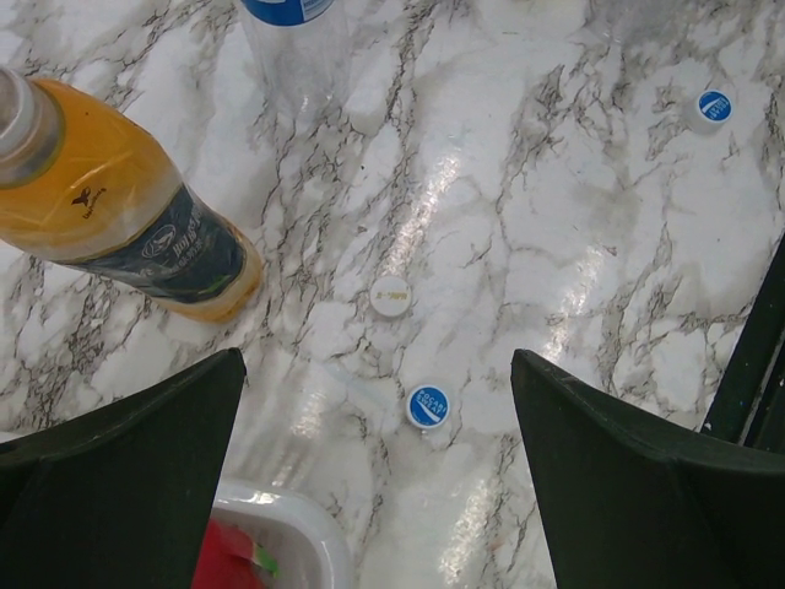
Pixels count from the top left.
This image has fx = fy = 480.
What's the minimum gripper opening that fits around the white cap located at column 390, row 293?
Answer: 1.2 inches
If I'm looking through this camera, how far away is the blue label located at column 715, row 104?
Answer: 14.1 inches
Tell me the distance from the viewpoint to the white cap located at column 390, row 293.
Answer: 12.9 inches
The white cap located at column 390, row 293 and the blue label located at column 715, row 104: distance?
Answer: 11.2 inches
